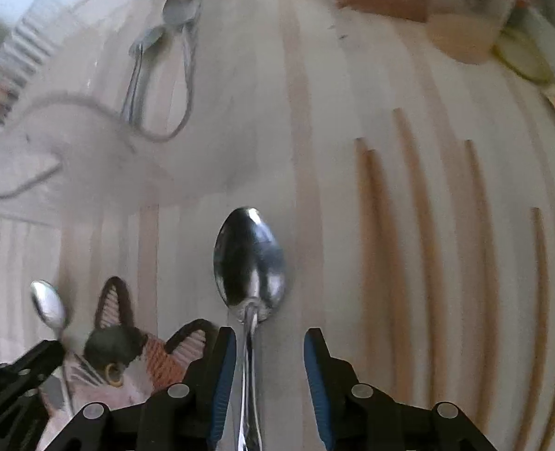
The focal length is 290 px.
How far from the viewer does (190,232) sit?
5.92 inches

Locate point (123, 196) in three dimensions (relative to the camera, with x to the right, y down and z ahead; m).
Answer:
(-0.099, -0.021, 0.165)

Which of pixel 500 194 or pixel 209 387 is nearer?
pixel 209 387

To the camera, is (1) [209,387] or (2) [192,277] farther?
(2) [192,277]

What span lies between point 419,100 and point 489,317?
0.419 ft

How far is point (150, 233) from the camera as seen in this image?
0.509ft

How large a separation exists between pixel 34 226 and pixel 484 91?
0.36m

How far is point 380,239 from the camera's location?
13.2 cm

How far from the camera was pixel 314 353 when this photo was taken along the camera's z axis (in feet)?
0.30

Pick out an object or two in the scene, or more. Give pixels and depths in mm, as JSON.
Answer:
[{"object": "oval spoon", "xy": [249, 263], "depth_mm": 126}]

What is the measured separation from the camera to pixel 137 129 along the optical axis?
17.6 centimetres

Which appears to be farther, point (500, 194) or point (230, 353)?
point (500, 194)

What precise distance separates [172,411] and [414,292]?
11.4 centimetres

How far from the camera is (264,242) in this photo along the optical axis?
5.16 inches

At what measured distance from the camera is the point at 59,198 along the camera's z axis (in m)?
0.12

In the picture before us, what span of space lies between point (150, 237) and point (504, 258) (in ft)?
0.65

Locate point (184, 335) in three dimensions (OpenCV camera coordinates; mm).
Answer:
(-50, 57, 138)

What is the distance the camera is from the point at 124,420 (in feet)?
0.18
